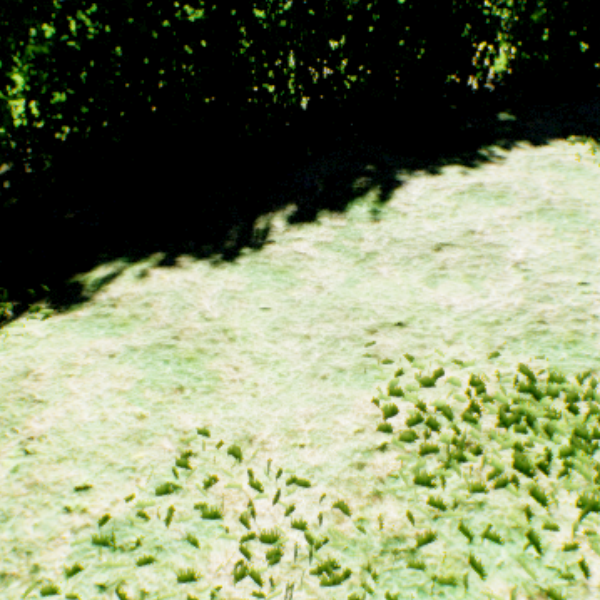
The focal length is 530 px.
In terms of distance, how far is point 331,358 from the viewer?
3.80m

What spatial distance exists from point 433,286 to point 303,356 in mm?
1472

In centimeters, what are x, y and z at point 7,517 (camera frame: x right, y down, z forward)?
(-144, 107, 258)

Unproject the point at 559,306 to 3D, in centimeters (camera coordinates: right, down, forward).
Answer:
(203, 6, 425)

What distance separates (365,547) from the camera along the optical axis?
2557mm

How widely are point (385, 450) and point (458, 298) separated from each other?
1.85 m

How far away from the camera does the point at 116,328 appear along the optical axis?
397 centimetres

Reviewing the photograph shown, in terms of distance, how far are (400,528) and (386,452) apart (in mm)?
469

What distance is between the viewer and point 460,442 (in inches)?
117

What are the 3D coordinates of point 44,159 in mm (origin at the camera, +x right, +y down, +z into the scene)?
(-3081, -1676, 6401)

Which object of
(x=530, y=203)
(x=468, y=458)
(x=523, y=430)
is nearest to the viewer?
(x=468, y=458)

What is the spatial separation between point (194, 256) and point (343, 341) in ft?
5.64

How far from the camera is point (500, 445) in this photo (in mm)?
2980

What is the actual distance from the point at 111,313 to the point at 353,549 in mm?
2605

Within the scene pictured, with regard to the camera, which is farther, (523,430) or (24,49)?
(24,49)

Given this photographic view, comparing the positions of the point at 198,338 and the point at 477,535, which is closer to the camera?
the point at 477,535

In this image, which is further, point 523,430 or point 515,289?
point 515,289

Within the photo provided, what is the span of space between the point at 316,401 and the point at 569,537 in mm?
1529

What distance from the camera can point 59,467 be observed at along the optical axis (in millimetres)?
2824

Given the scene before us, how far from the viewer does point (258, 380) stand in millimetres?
3545

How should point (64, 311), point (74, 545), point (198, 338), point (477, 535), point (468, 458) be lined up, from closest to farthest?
point (74, 545) < point (477, 535) < point (468, 458) < point (198, 338) < point (64, 311)

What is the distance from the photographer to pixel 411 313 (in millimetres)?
4283

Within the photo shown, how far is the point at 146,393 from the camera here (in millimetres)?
3343
